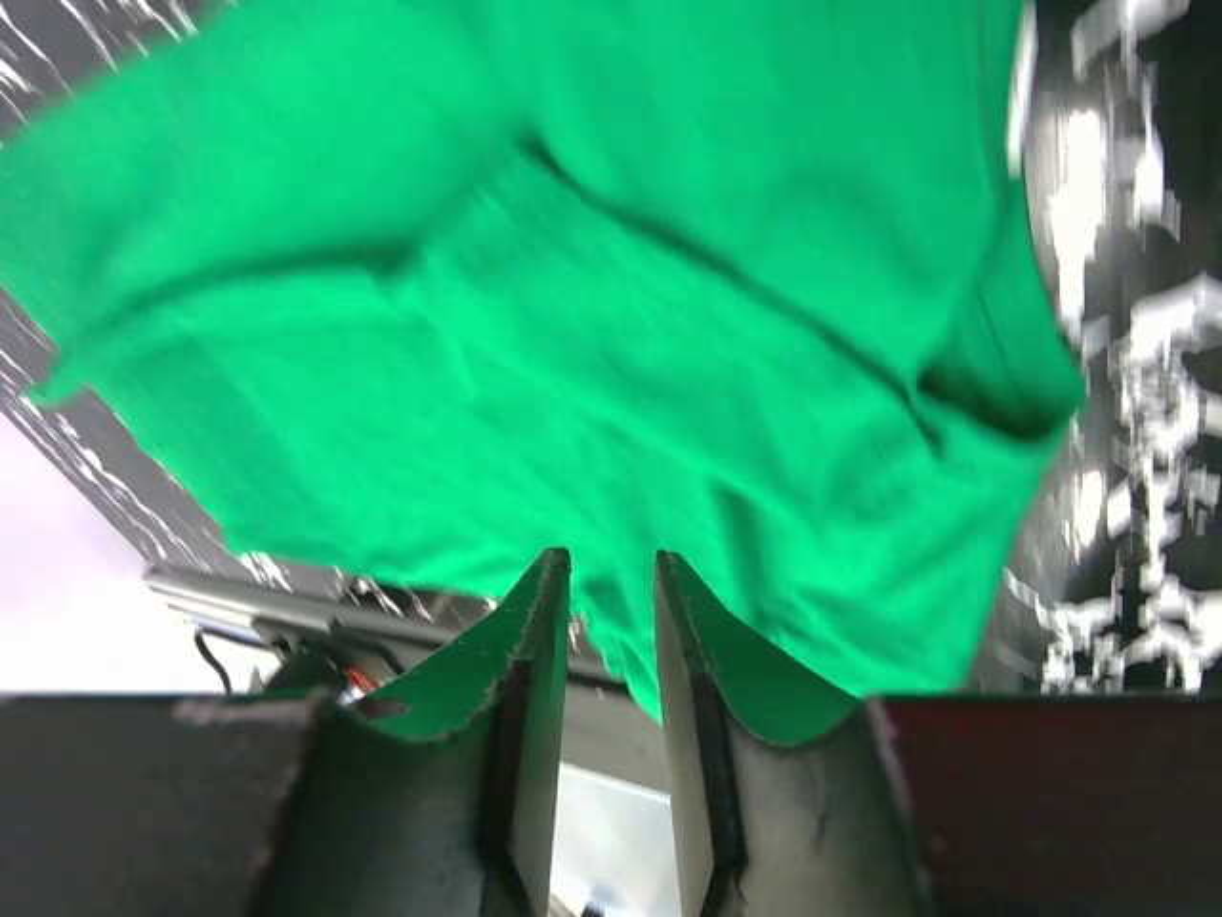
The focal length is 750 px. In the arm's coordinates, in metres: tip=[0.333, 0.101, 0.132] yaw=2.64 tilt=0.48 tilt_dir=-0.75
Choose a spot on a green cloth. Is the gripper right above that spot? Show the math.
Green cloth: at (455, 287)
Where the gripper would land: (777, 306)
Error right in the image ~ -0.104 m
Error up in the image ~ -0.009 m, after correcting for the viewing angle (in raw pixels, the point is above the landing spot)
Image right, in the arm's axes = (cos(yaw), sin(yaw)) = (cos(2.64), sin(2.64)) = (-0.877, 0.481)
Image up, in the arm's axes = (-sin(yaw), cos(yaw)) = (-0.481, -0.877)
Move = error right * image right + error up * image up = -0.104 * (-0.877, 0.481) + (-0.009) * (-0.481, -0.877) = (0.096, -0.042) m
Target = tip + move = (0.333, 0.101) + (0.096, -0.042) = (0.429, 0.059) m
Length of the move = sqrt(0.096**2 + (-0.042)**2) = 0.105 m
Lined up (within 0.02 m)? 0.105 >= 0.02, so no
